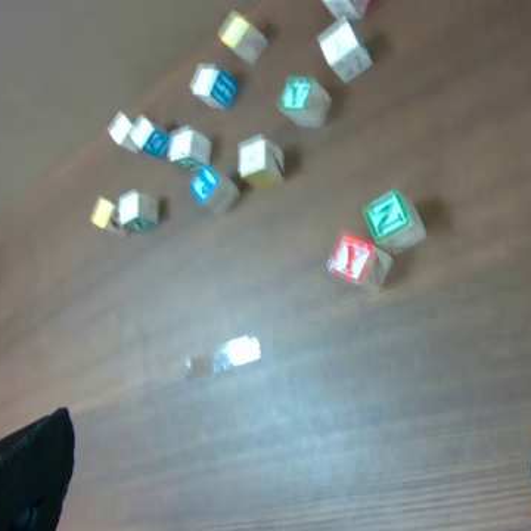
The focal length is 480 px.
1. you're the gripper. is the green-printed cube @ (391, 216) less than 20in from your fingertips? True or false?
True
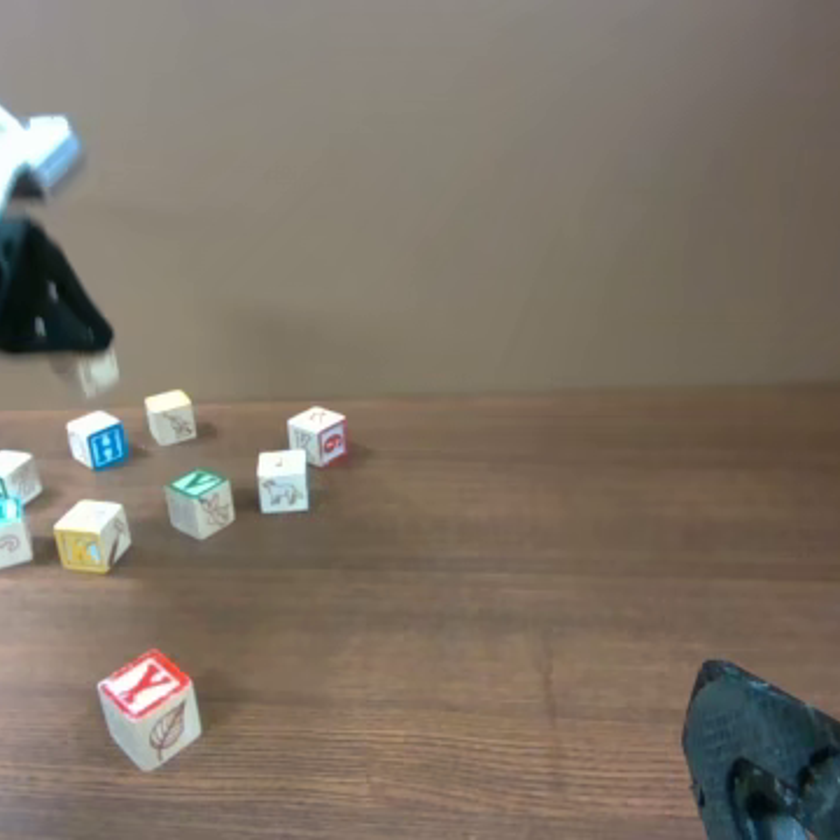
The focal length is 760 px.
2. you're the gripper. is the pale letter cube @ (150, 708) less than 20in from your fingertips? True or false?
True
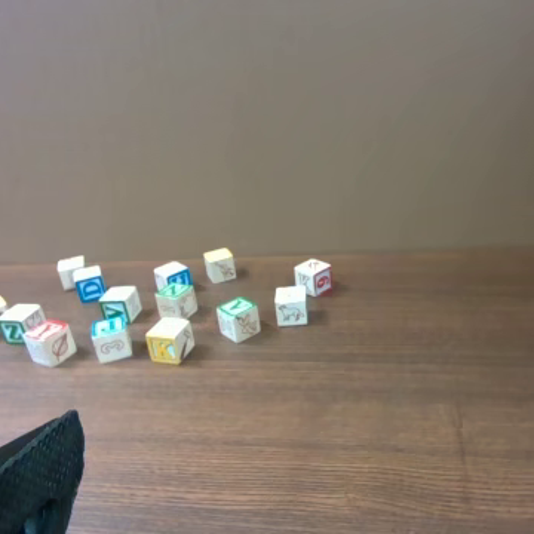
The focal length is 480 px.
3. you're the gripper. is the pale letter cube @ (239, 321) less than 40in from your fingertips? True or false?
True
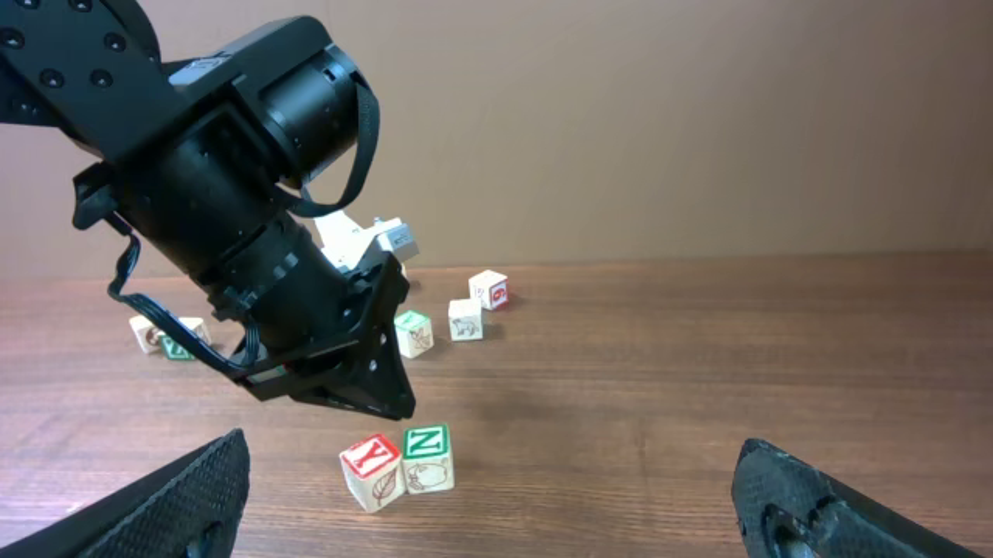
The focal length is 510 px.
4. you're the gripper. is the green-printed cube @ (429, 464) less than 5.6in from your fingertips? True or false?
False
